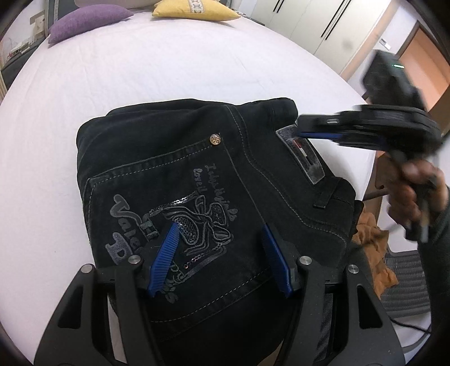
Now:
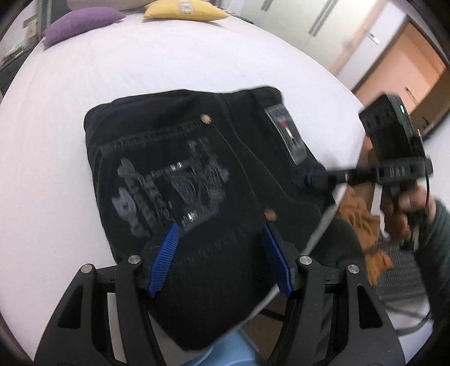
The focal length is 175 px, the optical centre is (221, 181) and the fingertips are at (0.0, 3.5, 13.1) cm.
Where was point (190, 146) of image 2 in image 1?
[195, 175]
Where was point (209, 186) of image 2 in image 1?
[215, 227]
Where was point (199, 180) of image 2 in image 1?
[203, 220]
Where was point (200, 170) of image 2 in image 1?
[204, 206]
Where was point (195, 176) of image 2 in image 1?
[198, 214]
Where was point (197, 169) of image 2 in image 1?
[200, 204]
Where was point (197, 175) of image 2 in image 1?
[201, 213]
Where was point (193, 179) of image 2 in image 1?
[196, 218]
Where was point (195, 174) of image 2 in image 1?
[198, 211]
